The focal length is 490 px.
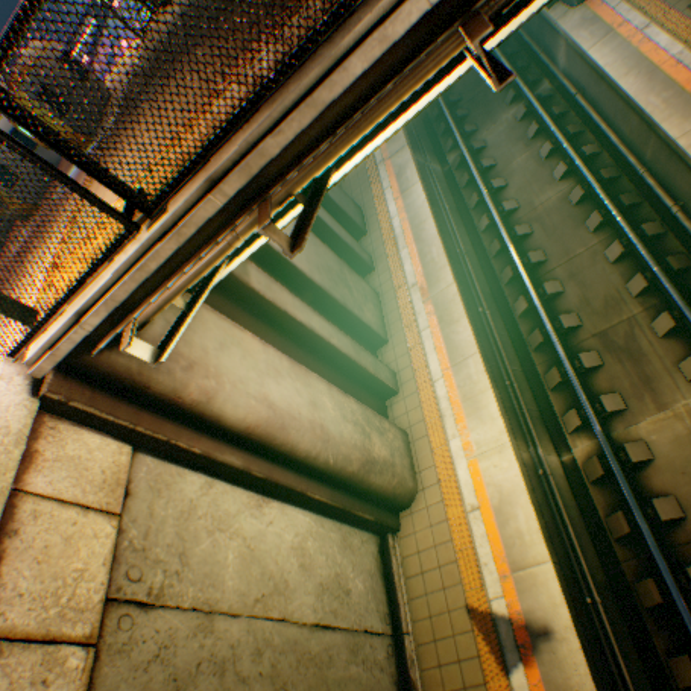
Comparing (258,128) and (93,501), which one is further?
(93,501)

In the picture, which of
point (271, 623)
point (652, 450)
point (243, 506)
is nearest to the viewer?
point (271, 623)

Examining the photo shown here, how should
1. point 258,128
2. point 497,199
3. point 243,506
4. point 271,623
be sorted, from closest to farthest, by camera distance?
point 258,128 < point 271,623 < point 243,506 < point 497,199

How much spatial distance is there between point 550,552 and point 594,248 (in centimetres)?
643

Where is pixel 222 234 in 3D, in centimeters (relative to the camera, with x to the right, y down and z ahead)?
(-100, -89, 419)

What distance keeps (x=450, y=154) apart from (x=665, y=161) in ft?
22.5

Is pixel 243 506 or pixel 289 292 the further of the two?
pixel 289 292

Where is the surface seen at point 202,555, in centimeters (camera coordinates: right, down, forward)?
(-162, 241, 541)

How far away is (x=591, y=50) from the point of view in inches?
442

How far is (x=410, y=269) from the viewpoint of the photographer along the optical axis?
38.4 feet

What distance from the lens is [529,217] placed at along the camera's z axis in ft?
38.4

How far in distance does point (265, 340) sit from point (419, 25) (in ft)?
17.2

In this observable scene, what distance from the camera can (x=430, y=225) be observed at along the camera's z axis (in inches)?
474

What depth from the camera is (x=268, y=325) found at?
8115mm

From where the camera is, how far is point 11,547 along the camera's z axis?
4.08 m

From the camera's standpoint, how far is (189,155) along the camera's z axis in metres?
3.58

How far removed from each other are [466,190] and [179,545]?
38.9 feet

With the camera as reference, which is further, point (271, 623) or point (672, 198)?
point (672, 198)

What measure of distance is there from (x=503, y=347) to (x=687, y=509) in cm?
447

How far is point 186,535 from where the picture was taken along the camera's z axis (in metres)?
5.40

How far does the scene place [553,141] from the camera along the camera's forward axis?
39.9ft

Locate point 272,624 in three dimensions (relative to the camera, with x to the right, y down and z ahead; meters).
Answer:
(-0.88, 3.39, 5.61)

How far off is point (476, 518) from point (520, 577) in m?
1.14
